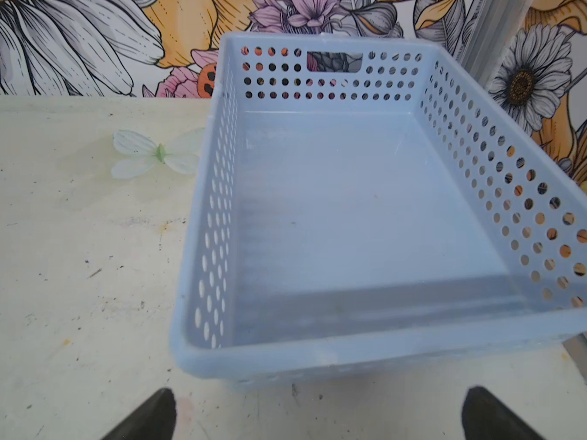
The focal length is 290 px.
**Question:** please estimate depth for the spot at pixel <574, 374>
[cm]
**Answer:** 18.2

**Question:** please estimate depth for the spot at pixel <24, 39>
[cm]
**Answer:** 37.6

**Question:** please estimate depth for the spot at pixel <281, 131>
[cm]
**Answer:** 35.4

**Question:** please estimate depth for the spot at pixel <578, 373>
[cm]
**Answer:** 18.2

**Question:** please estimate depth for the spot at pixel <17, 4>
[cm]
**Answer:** 35.4

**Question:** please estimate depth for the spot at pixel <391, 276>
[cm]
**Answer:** 22.8

